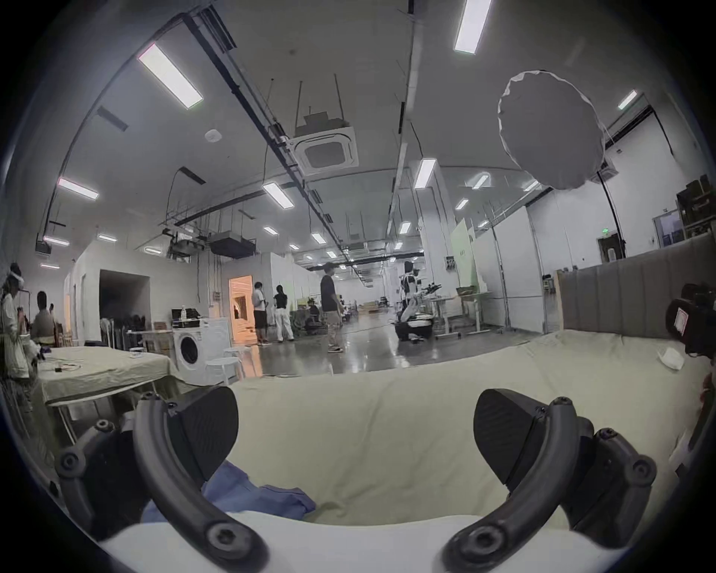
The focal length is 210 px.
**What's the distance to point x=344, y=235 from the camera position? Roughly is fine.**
907 centimeters

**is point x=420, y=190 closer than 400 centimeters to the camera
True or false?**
false

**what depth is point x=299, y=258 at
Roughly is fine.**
877 centimeters

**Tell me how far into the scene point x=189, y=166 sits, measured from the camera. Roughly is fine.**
423 centimeters

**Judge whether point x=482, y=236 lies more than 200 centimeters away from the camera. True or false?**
true

